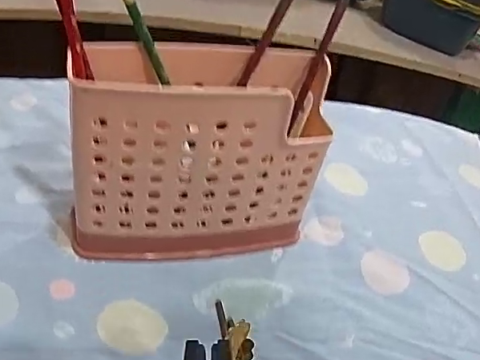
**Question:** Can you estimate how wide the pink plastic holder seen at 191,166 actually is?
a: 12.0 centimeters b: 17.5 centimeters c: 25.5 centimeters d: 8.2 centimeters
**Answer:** b

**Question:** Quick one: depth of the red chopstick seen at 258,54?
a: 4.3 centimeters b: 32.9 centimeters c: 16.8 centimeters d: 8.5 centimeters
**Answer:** b

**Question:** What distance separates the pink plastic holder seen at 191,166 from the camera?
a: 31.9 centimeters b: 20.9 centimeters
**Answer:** a

